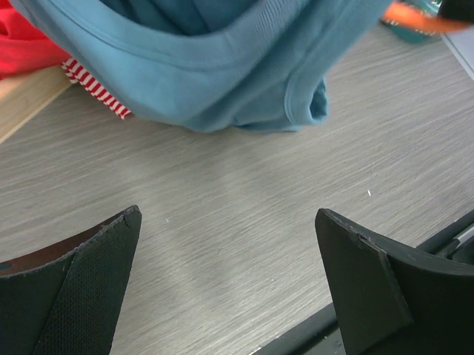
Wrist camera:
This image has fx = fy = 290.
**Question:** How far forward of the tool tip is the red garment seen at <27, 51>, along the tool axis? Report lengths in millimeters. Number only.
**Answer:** 183

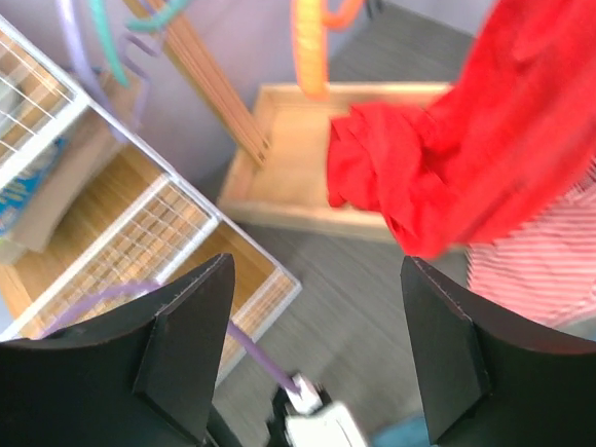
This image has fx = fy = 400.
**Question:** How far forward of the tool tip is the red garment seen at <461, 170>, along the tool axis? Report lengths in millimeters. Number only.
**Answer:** 259

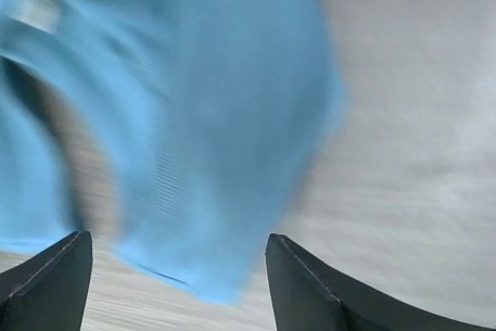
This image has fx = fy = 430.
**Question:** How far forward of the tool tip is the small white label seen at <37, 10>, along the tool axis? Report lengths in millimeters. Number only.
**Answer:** 98

